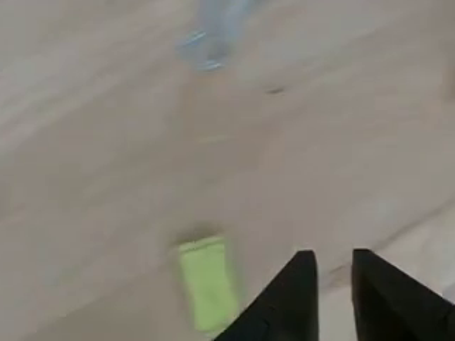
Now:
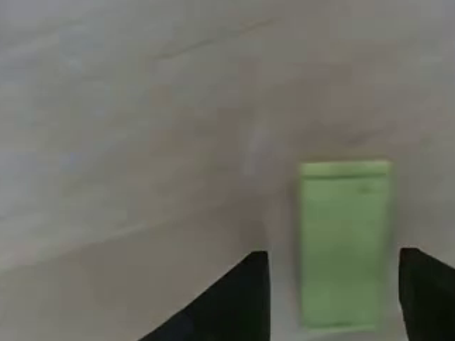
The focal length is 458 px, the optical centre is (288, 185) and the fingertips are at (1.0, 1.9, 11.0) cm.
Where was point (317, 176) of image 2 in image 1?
[188, 250]
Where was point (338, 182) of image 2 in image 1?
[196, 251]
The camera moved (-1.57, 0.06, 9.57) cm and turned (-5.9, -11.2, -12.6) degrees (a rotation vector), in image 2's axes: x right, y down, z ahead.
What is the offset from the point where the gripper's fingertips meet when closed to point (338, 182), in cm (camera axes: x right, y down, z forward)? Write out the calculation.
Match in image 1: (196, 251)
Lens distortion: small
Corrected for the turn = (196, 251) rotated by (5.9, 11.2, 12.6) degrees = (280, 191)
Shift in x = 280 - 338 = -58 px
Pixels from centre = 280 - 288 = -8 px
Depth = (focal length × move right - pixels from centre × move ahead) / shift = (458 × (-1.57) - (-8) × 9.57) / (-58) = (-719.06 - (-76.56)) / (-58) = -642.5 / (-58) = 11.1 cm
Right of the camera = (x - centre x) × depth / focal length = (338 - 288) × 11.1 / 458 = 1.2 cm
Down from the camera = (y - centre y) × depth / focal length = (182 - 185) × 11.1 / 458 = -0.1 cm
From the fingertips = (right, down, depth) - fingertips = (1.2, -0.1, 11.1) - (1.0, 1.9, 11.0) = (0.2, -2.0, 0.1) cm
Would closing now pinch that exact spot? no
